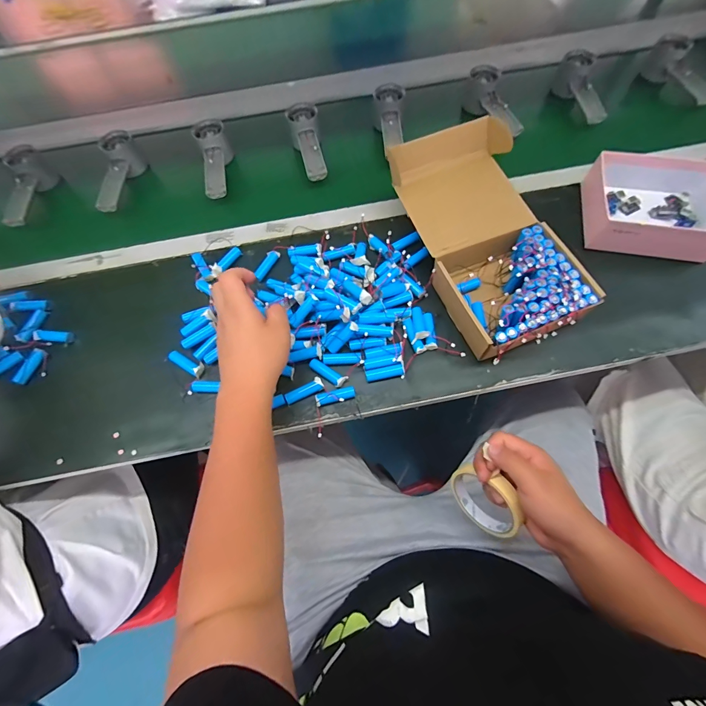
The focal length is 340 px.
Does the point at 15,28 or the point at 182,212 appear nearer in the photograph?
the point at 182,212

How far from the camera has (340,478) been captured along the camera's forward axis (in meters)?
0.557

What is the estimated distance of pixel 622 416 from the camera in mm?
623

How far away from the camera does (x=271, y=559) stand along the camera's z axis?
0.357 metres

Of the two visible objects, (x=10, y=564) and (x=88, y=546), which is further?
(x=88, y=546)

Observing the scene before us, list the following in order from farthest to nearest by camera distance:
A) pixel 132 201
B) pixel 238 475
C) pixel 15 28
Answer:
pixel 15 28 → pixel 132 201 → pixel 238 475

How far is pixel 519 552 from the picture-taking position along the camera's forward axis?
0.460 metres

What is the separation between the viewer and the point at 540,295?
0.428 metres

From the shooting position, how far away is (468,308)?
1.389 ft

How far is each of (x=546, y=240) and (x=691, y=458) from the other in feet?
1.408

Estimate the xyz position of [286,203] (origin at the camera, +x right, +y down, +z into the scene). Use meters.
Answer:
(-0.141, -0.318, 0.734)

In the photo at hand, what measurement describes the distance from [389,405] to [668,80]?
2.679 feet

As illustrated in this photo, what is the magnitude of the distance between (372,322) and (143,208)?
21.71 inches

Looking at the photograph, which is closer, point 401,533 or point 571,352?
point 571,352

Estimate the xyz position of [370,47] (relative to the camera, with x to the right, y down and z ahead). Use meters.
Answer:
(0.072, -1.234, 1.393)

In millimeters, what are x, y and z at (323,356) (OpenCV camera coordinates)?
(-39, 4, 457)

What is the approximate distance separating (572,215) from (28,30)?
1736mm

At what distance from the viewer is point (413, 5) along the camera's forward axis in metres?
1.170

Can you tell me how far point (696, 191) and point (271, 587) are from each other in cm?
76.5

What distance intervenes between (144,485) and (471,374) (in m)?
0.553

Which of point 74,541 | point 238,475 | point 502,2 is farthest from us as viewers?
point 502,2

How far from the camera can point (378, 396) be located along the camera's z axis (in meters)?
0.445

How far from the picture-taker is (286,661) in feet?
0.955
